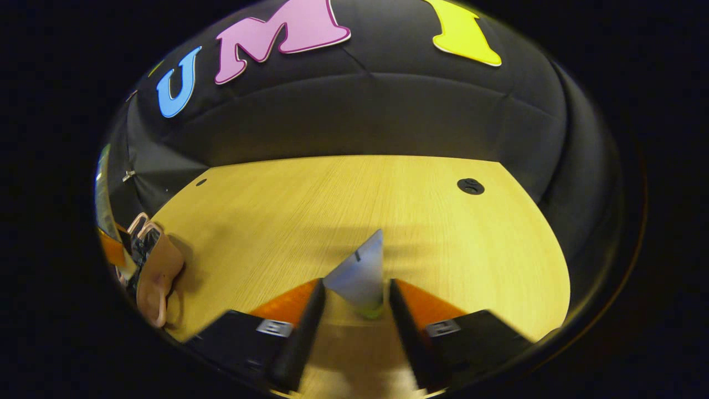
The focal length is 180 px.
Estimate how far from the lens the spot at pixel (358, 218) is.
10.1 in
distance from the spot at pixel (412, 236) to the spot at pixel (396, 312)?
4.9 in
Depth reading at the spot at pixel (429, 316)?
3.1 in
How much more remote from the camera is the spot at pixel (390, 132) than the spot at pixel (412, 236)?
6.1 in
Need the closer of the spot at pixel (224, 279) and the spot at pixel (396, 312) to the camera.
The spot at pixel (396, 312)
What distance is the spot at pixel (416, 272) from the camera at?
6.8 in
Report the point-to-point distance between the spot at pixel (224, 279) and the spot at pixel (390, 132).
17.7 in
